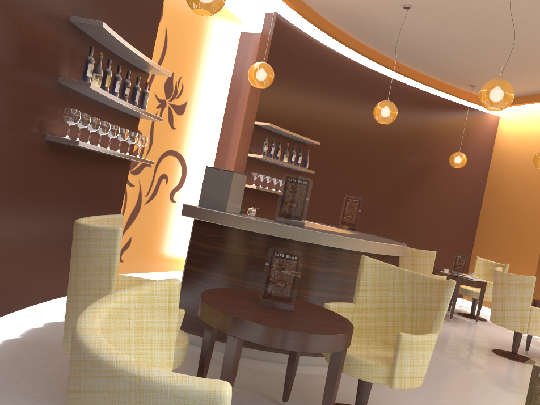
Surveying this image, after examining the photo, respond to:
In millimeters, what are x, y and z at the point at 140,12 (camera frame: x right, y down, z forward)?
(-1183, -1739, 4601)

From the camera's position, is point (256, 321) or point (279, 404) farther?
point (279, 404)

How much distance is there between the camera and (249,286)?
13.0ft

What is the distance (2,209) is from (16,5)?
125 centimetres

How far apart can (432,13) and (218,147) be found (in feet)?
12.0

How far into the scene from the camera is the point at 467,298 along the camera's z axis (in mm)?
9934

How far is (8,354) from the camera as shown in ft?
10.3

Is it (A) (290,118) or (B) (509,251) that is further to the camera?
(B) (509,251)

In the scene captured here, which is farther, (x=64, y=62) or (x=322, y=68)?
(x=322, y=68)

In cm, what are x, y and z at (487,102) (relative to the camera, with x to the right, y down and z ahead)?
(198, -91, 459)

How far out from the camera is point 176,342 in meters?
2.57

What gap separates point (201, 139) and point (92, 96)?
3.16 metres

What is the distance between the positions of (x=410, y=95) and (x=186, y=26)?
4.52 m

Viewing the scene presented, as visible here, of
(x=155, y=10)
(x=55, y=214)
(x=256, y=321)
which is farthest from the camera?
(x=155, y=10)

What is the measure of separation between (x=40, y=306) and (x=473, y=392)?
12.3ft

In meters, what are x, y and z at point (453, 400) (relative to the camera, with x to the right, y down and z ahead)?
(1.46, 1.57, 4.01)

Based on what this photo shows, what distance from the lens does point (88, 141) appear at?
157 inches

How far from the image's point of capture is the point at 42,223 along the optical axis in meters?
3.79

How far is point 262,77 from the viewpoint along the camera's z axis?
5577 mm

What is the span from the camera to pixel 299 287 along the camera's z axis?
13.2ft

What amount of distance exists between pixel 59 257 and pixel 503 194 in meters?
8.26

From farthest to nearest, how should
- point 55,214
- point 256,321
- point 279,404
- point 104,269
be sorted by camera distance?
point 55,214
point 279,404
point 256,321
point 104,269

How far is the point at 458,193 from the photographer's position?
980 centimetres
